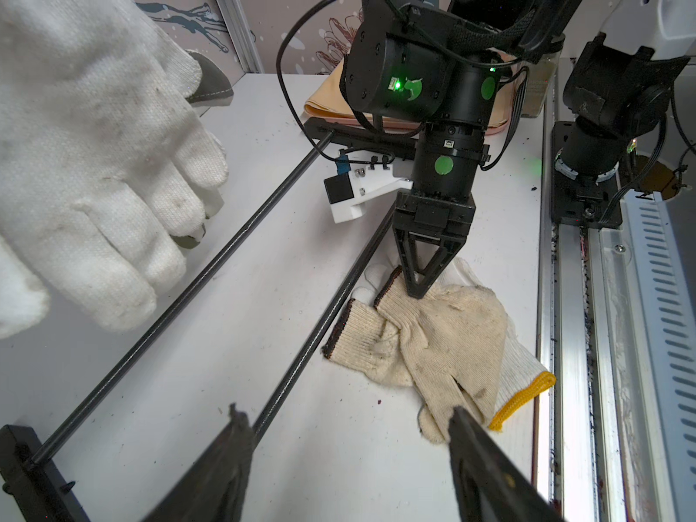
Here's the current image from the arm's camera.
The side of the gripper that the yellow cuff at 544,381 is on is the right.
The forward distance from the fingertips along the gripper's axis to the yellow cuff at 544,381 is 12.3 centimeters.
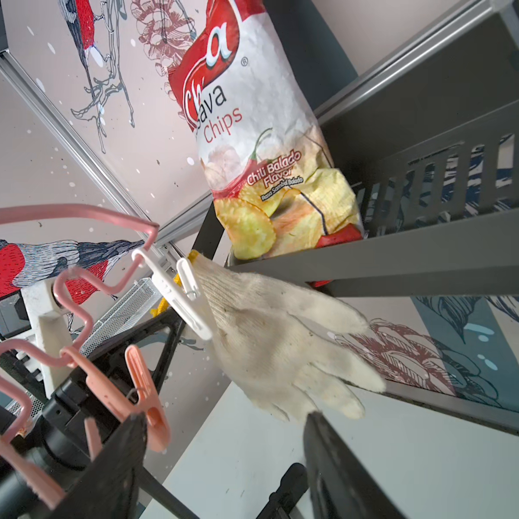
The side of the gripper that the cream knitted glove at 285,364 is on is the right.
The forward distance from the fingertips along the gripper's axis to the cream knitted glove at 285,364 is 11.8 centimeters.
